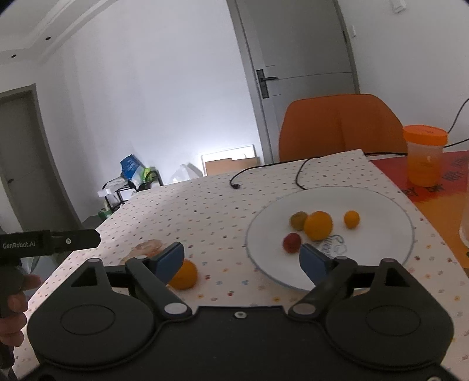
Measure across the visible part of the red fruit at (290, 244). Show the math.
Real size ≈ 2.6 cm
Edge pixels: (288, 253), (295, 233)
Size in the image = √((295 − 288)² + (253 − 233)²) = 21 px
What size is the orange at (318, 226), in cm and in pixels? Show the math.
Real size ≈ 3.7 cm
Edge pixels: (312, 213), (325, 239)
Size in the image = √((325 − 312)² + (239 − 213)²) = 29 px
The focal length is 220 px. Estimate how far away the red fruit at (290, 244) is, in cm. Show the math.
Distance from the camera = focal length × real size / size in the image = 220 × 2.6 / 21 = 27.2 cm
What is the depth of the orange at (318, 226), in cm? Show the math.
Distance from the camera = focal length × real size / size in the image = 220 × 3.7 / 29 = 28.1 cm
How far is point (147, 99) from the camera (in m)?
1.715
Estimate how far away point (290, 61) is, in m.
1.432
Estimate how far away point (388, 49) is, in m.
0.808
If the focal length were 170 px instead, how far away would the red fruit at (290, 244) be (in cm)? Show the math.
Distance from the camera = focal length × real size / size in the image = 170 × 2.6 / 21 = 21.0 cm
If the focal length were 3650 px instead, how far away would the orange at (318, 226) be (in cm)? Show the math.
Distance from the camera = focal length × real size / size in the image = 3650 × 3.7 / 29 = 465.7 cm
